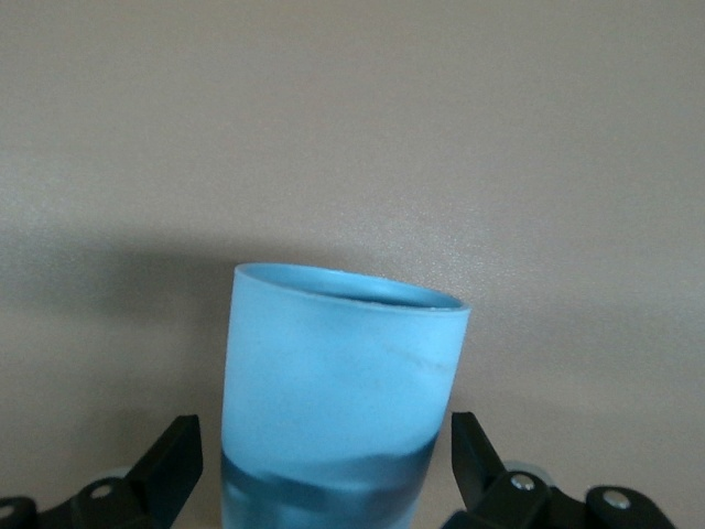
[INFO] pixel (447, 261) depth value: 0.186 m
[INFO] pixel (664, 482) distance from viewpoint: 0.193 m
[INFO] farthest of pixel (534, 308) and pixel (75, 508): pixel (534, 308)
